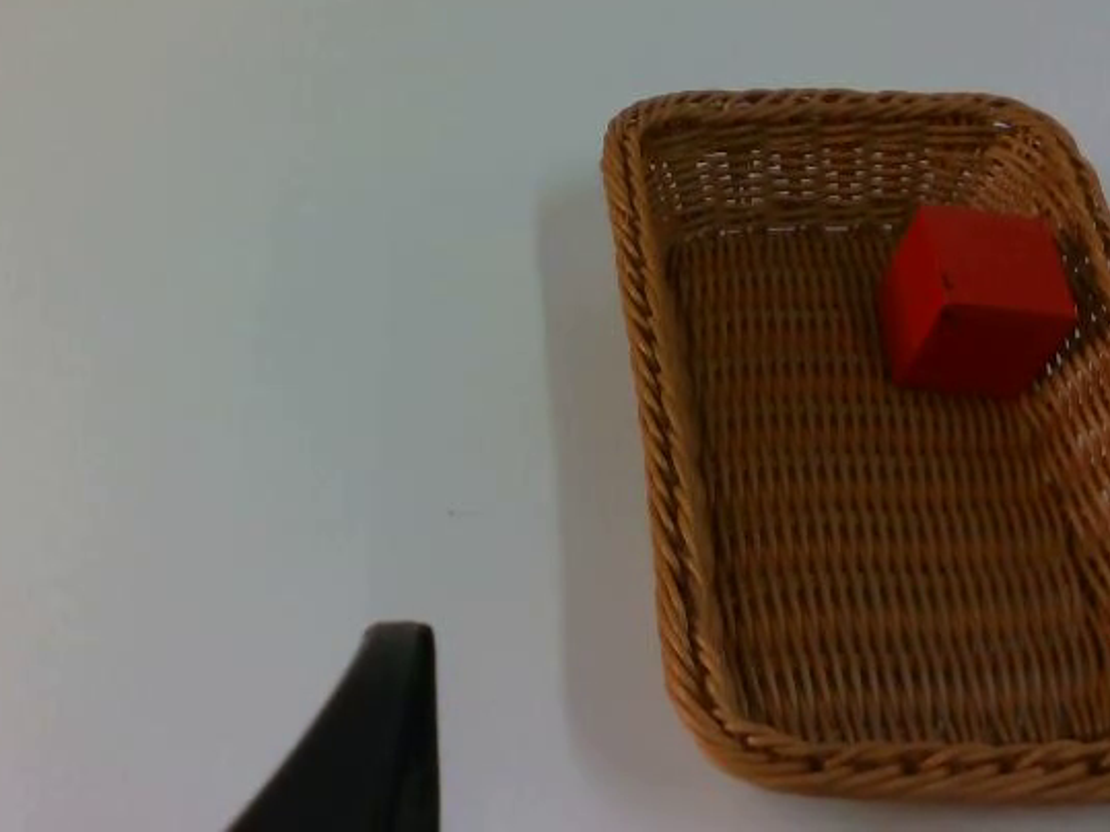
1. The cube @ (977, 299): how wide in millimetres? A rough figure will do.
~72 mm
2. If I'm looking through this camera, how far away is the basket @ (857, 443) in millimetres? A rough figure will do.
~479 mm
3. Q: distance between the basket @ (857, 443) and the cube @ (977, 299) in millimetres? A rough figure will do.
~68 mm
